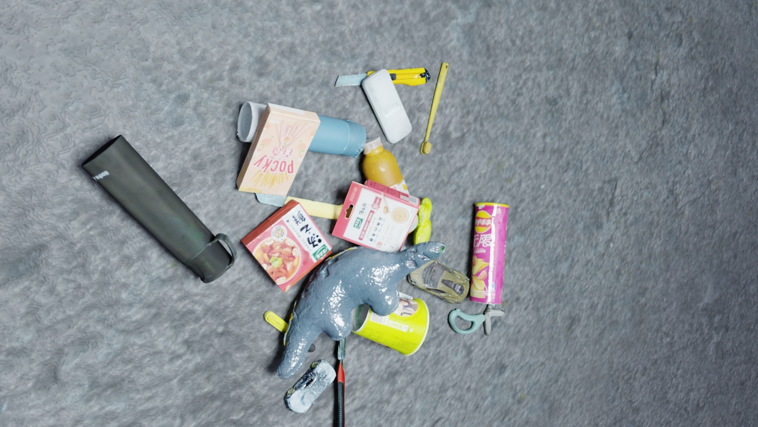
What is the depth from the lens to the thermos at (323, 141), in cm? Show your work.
Opposite edges: (238, 120), (364, 144)
Physical size across the line of sight ≈ 21.6 cm
Size in the image = √((364 − 238)² + (144 − 120)²) = 128 px
Focal length ≈ 540 px
Distance = focal length × physical size ÷ size in the image = 540 × 21.6 ÷ 128 = 91.1 cm
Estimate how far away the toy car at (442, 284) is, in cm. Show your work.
Opposite edges: (413, 270), (466, 296)
Physical size across the line of sight ≈ 12.2 cm
Size in the image = √((466 − 413)² + (296 − 270)²) = 59 px
Distance = focal length × physical size ÷ size in the image = 540 × 12.2 ÷ 59 = 111.7 cm
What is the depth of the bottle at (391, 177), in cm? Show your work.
Opposite edges: (372, 140), (410, 232)
Physical size across the line of sight ≈ 18.6 cm
Size in the image = √((410 − 372)² + (232 − 140)²) = 100 px
Distance = focal length × physical size ÷ size in the image = 540 × 18.6 ÷ 100 = 100.4 cm
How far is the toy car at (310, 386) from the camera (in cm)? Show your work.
Opposite edges: (330, 364), (289, 409)
Physical size across the line of sight ≈ 11.0 cm
Size in the image = √((330 − 289)² + (409 − 364)²) = 61 px
Distance = focal length × physical size ÷ size in the image = 540 × 11.0 ÷ 61 = 97.4 cm
